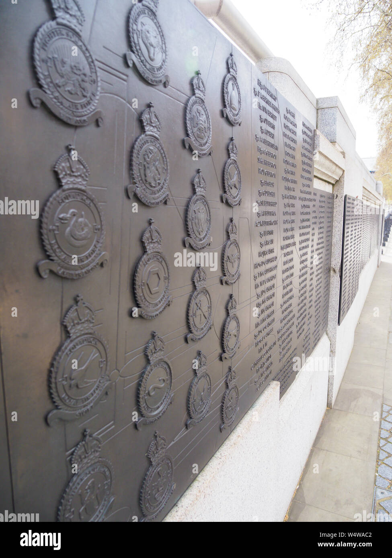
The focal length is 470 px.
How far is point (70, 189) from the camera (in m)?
0.668
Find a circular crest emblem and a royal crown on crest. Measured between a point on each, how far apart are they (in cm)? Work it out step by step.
Circular crest emblem: pixel (66, 72), depth ≈ 65.7 cm
Royal crown on crest: pixel (86, 451), depth ≈ 72.7 cm
Gap in the image plane ≈ 55.6 cm
Depth gap = 72.7 − 65.7 = 7.0 cm
Straight-line distance = √(gap in the image plane² + depth gap²) = √(55.6² + 7.0²) = 56.0 cm
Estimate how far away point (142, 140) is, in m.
0.794
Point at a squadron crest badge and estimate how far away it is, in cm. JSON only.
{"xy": [72, 223], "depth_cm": 67.7}
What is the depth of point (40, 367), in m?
0.656
